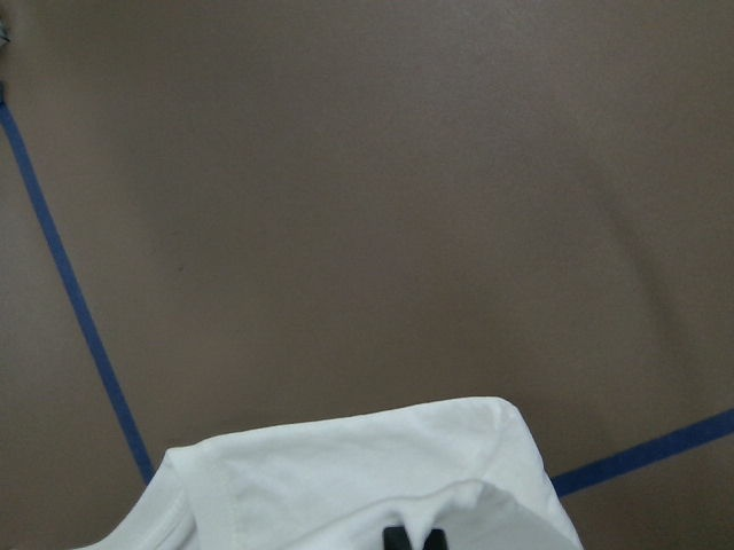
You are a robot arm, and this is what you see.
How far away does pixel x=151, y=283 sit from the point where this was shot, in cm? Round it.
Close to 31 cm.
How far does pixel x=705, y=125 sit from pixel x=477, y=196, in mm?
About 105 mm.
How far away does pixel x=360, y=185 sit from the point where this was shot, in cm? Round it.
It's roughly 28 cm from the lens.
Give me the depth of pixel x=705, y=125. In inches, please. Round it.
That's 9 in.
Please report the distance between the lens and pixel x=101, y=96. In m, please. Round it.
0.32 m, roughly.
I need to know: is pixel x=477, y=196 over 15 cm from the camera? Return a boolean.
true
